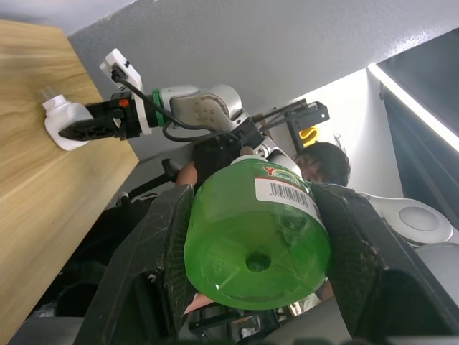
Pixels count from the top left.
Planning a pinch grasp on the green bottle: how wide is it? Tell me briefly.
Around 3.9 cm across.
